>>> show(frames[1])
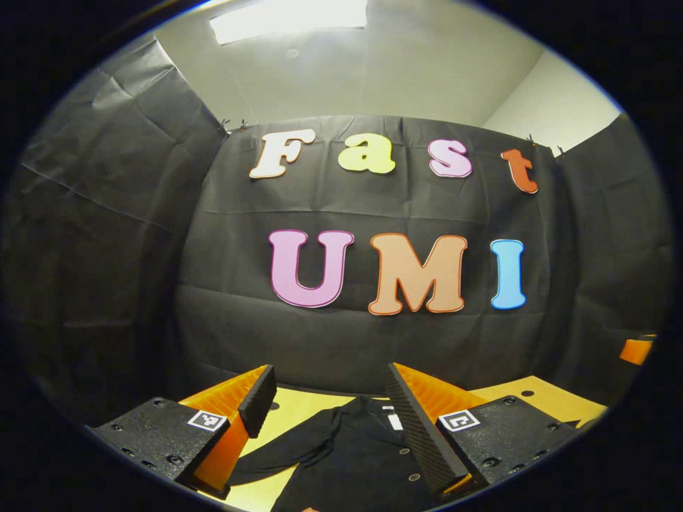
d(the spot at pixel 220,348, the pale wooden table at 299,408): 41 cm.
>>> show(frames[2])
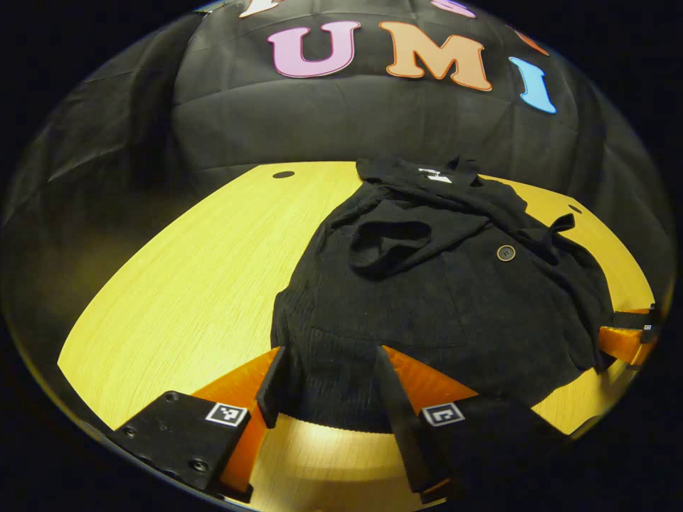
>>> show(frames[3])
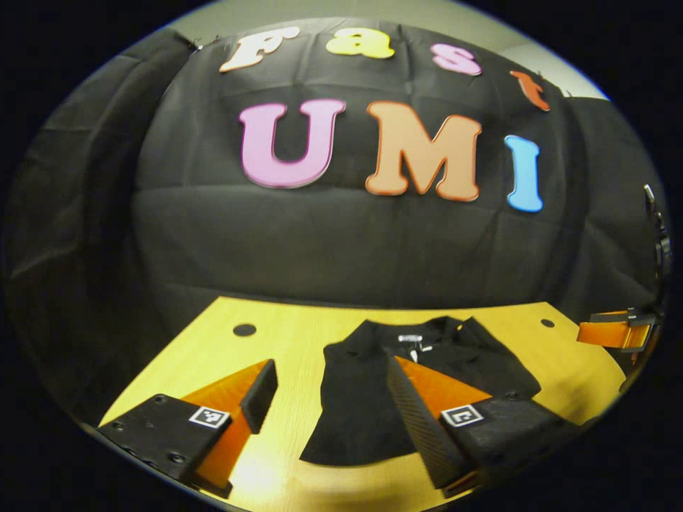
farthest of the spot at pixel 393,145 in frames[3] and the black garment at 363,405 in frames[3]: The spot at pixel 393,145 in frames[3].
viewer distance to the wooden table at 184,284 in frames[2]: 20 cm.
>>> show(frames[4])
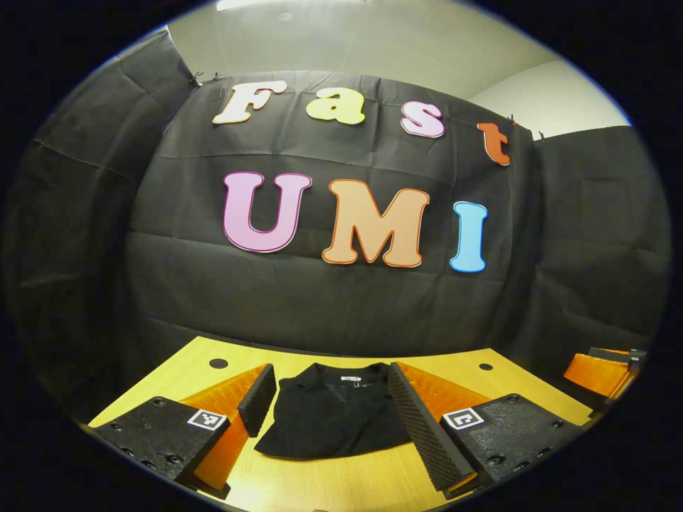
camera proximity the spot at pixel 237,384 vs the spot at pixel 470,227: The spot at pixel 237,384.
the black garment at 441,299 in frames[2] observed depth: 18 cm.
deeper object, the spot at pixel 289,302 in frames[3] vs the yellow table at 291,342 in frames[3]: The spot at pixel 289,302 in frames[3].
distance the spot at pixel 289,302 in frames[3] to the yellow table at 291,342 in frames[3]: 22 cm.
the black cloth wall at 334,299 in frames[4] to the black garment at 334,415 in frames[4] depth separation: 35 cm.
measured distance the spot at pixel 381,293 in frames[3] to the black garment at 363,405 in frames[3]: 40 cm.
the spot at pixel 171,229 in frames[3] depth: 55 cm.
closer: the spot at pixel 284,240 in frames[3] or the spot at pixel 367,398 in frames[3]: The spot at pixel 367,398 in frames[3].
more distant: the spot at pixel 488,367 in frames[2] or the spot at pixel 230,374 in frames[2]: The spot at pixel 488,367 in frames[2].
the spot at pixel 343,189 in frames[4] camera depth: 67 cm.
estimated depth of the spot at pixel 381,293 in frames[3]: 62 cm.
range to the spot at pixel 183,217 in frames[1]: 80 cm.
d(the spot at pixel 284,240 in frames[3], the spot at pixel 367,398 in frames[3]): 45 cm.
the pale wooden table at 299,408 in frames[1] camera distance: 49 cm.
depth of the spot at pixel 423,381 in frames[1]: 11 cm.
